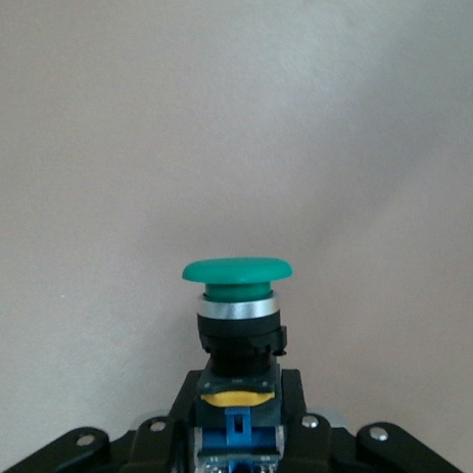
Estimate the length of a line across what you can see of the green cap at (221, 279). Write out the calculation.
True size ~ 2.9 cm
Edges: (189, 279), (276, 279)
Size in pixels = 276 - 189 = 87 px
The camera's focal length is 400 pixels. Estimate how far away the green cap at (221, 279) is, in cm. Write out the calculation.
Distance = focal length * true size / size in pixels = 400 * 2.9 / 87 = 13.3 cm
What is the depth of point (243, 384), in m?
0.12
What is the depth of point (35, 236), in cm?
28.1
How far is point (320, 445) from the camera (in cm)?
10.5
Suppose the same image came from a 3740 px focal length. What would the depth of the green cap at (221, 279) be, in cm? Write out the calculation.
Distance = focal length * true size / size in pixels = 3740 * 2.9 / 87 = 124.7 cm
